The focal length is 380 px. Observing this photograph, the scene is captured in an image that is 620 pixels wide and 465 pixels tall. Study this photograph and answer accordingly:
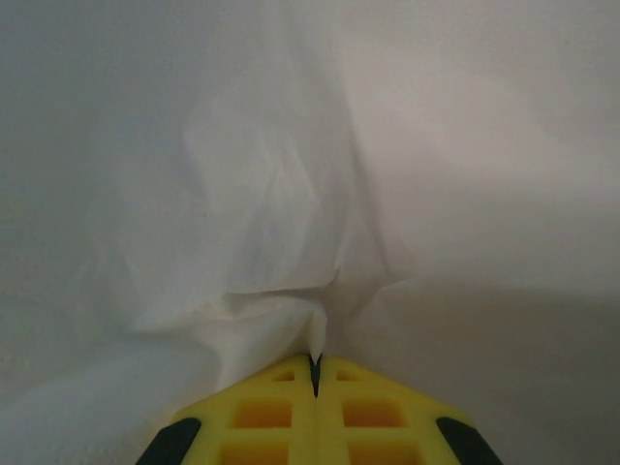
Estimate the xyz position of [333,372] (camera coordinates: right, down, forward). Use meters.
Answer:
(0.005, 0.029, 0.081)

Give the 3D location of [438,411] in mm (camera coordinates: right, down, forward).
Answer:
(22, 30, 64)

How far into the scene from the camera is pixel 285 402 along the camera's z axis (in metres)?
0.070

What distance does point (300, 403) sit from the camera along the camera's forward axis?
6.8cm

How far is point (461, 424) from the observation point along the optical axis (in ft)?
0.197

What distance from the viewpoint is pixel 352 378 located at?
0.259 ft

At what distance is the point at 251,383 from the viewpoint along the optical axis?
76mm

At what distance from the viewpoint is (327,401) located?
6.8 cm

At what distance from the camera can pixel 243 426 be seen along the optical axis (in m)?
0.069

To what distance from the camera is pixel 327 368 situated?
8.3 centimetres

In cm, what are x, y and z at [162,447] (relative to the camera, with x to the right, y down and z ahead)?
(-2.2, 3.1, 5.5)

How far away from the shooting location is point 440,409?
0.065m
